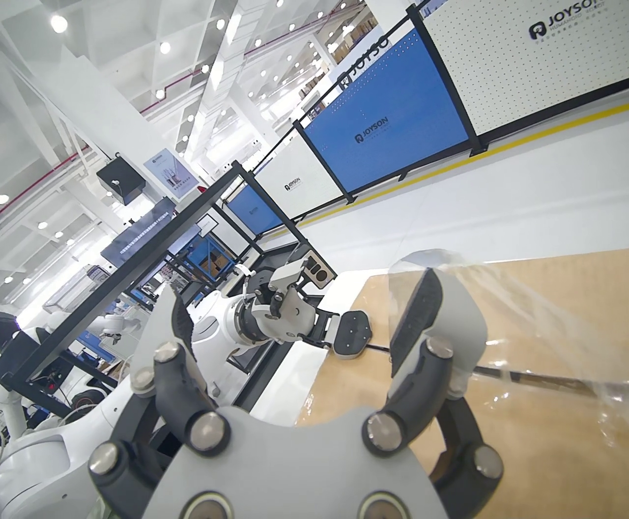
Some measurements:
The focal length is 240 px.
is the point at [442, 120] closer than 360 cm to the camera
Yes.
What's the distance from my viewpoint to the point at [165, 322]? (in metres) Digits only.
0.094
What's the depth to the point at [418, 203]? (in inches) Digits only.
77.9
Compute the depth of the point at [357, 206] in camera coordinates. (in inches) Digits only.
109.2
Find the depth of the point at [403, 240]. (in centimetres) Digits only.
175.1
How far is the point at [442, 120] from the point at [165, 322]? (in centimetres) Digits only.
250.4
